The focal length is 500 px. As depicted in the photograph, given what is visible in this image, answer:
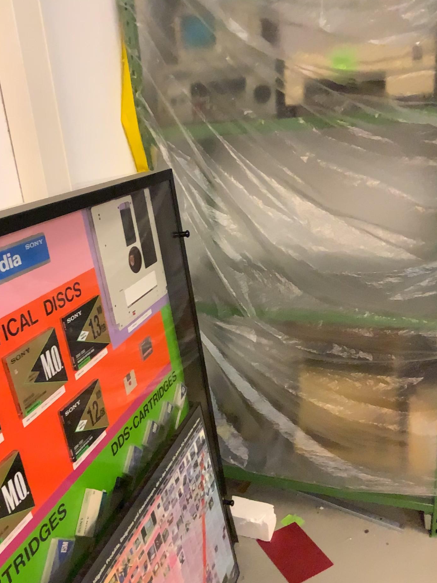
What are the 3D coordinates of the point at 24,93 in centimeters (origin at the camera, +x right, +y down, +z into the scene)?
(-43, -44, 113)

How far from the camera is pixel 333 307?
1773 millimetres

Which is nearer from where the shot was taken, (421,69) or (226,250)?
(421,69)

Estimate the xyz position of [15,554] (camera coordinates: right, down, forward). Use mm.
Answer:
(-414, 536, 1037)

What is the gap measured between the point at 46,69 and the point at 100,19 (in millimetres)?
514

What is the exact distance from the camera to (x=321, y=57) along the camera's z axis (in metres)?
1.54

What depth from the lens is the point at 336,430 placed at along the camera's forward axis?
1841 mm

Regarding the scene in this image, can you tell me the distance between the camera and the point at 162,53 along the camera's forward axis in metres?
1.64

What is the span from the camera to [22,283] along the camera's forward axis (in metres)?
1.07

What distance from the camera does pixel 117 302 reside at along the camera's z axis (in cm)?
139

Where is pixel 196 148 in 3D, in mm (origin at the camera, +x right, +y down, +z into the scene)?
(-77, -486, 1706)

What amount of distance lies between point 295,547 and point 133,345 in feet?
3.48

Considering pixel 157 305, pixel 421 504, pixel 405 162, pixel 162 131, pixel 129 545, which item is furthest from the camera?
pixel 421 504

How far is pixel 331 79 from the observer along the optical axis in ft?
5.14

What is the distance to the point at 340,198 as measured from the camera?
1.58m

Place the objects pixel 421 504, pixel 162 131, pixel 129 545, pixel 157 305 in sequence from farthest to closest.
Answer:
pixel 421 504
pixel 162 131
pixel 157 305
pixel 129 545

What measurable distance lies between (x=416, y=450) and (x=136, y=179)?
1.28 metres

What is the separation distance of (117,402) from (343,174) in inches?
36.7

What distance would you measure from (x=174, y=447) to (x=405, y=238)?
0.94 meters

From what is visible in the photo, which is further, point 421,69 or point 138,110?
point 138,110

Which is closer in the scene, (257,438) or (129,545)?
(129,545)

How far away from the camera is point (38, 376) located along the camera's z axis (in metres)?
1.09

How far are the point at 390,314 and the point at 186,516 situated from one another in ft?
3.02
